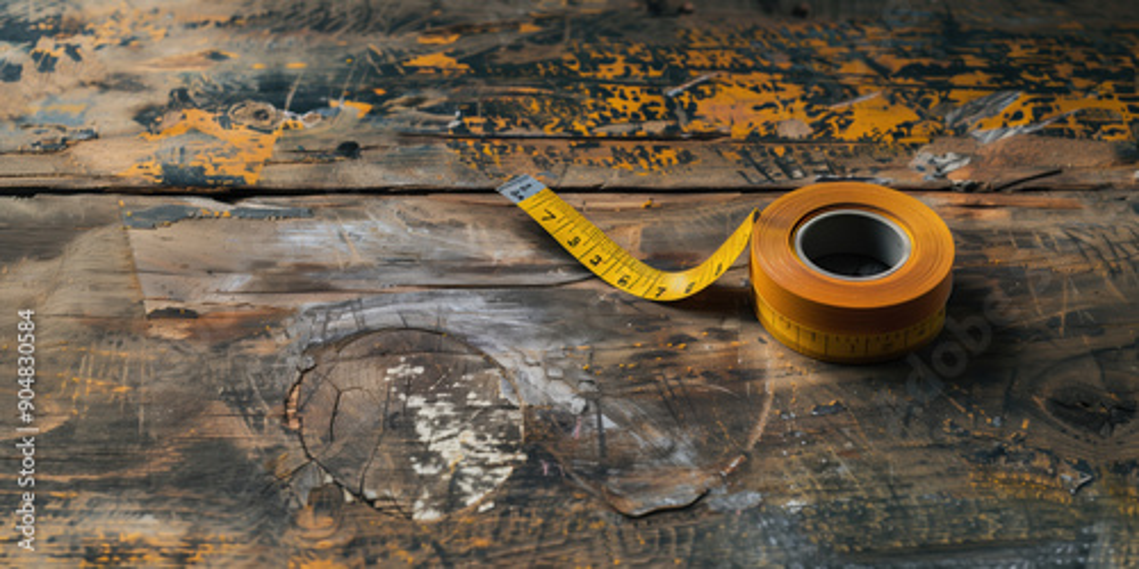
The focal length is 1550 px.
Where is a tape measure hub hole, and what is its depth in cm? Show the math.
Pixel: (853, 244)
Edges: (796, 240), (912, 246)
Apparent span = sqrt((912 - 796)^2 + (246 - 240)^2) = 116 px
Physical span ≈ 3.6 cm
Distance = focal length * physical span / apparent span = 1550 * 3.6 / 116 = 48.1 cm
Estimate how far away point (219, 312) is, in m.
0.484
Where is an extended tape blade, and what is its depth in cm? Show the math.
Pixel: (616, 253)
Edges: (500, 192), (716, 278)
Apparent span = sqrt((716 - 500)^2 + (278 - 192)^2) = 232 px
Physical span ≈ 7.5 cm
Distance = focal length * physical span / apparent span = 1550 * 7.5 / 232 = 50.1 cm
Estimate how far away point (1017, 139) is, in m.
0.541
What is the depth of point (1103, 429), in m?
0.447
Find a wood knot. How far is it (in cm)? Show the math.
Pixel: (408, 422)
Edges: (297, 385), (522, 456)
Apparent span = sqrt((522 - 297)^2 + (456 - 385)^2) = 236 px
Physical span ≈ 6.9 cm
Distance = focal length * physical span / apparent span = 1550 * 6.9 / 236 = 45.3 cm
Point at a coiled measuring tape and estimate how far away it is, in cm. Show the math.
Pixel: (796, 267)
Edges: (500, 190), (951, 285)
Apparent span = sqrt((951 - 500)^2 + (285 - 190)^2) = 461 px
Physical span ≈ 13.8 cm
Distance = focal length * physical span / apparent span = 1550 * 13.8 / 461 = 46.4 cm
